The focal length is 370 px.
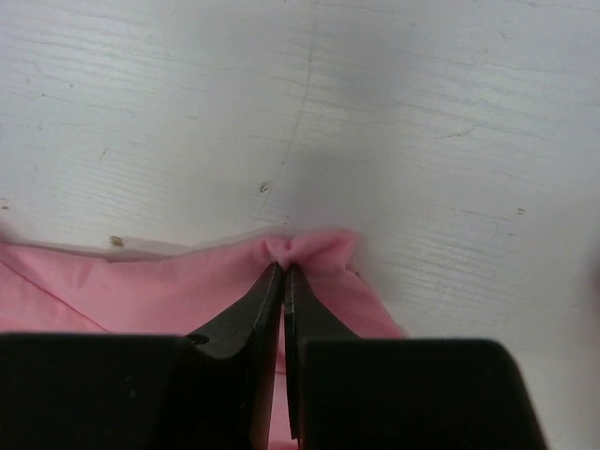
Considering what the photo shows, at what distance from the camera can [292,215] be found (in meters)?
0.141

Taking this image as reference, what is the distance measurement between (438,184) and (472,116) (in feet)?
0.079

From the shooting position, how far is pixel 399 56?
0.377 ft

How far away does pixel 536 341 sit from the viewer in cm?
14.2

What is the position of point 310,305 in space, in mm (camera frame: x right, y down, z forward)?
(3, 20, 99)

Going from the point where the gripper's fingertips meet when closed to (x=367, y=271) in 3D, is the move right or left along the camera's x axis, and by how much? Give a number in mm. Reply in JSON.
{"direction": "right", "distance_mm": 32}

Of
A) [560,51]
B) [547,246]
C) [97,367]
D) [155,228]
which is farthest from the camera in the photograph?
[155,228]

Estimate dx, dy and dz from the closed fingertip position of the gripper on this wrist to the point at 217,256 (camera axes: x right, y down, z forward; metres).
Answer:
(-0.028, -0.006, 0.001)

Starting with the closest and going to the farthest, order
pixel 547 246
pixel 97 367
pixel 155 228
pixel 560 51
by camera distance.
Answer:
pixel 97 367 → pixel 560 51 → pixel 547 246 → pixel 155 228

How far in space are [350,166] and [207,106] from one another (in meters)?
0.055

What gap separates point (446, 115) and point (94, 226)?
14.7cm

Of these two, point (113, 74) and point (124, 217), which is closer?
point (113, 74)

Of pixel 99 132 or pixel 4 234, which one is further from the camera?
pixel 4 234

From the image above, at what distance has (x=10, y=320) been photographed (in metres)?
0.178

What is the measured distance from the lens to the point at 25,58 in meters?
0.136

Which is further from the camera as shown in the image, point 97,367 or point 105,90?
point 105,90

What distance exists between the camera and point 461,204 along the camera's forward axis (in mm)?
128

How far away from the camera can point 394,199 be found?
0.132 m

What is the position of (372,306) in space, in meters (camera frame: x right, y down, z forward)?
(0.029, 0.030, 0.146)

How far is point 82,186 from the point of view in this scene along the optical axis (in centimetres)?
15.2

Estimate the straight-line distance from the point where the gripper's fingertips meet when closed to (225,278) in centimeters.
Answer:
2.5

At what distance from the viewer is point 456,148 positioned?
122mm

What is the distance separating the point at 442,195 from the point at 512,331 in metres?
0.063

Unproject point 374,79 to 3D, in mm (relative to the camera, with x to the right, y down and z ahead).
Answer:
(24, -49, 119)

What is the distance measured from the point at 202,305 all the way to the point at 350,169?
85 mm

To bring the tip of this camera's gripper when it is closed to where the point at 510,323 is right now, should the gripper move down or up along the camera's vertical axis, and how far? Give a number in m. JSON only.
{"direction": "down", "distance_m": 0.020}

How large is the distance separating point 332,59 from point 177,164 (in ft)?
0.226
